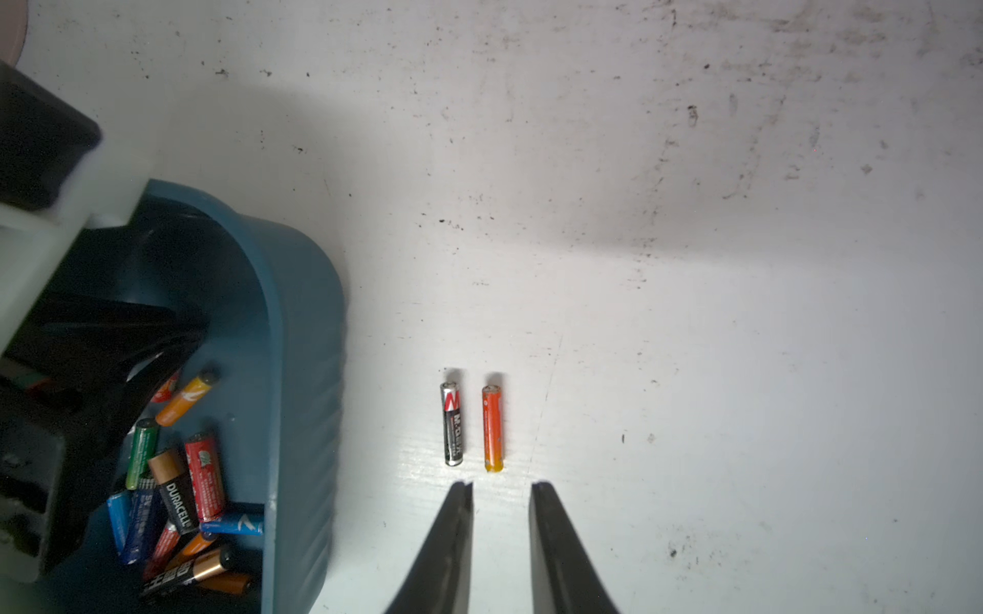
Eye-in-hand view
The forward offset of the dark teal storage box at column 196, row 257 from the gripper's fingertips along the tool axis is 13 cm.
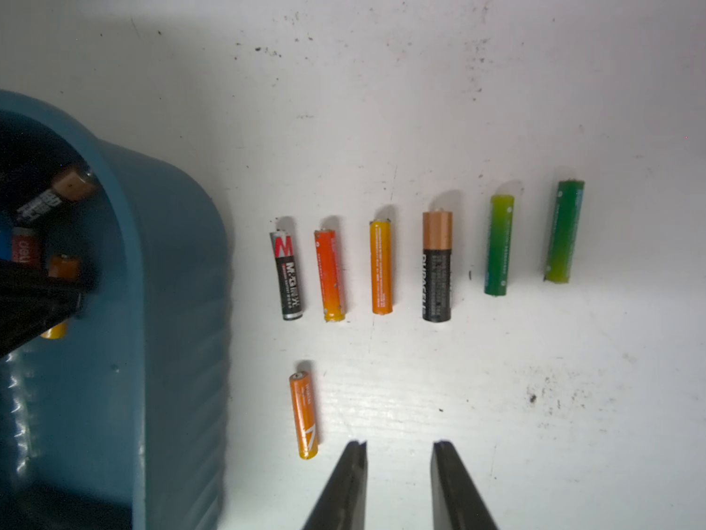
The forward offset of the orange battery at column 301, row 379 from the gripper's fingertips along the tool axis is 6 cm.
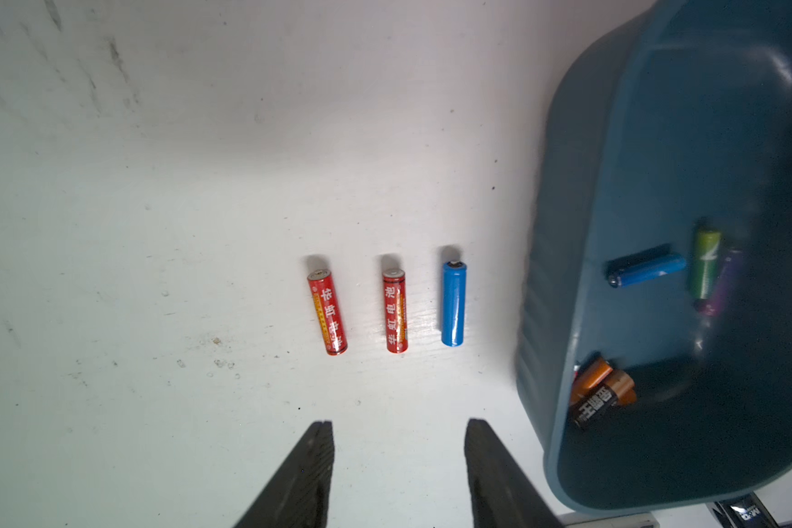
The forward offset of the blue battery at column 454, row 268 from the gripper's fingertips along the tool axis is 9 cm.
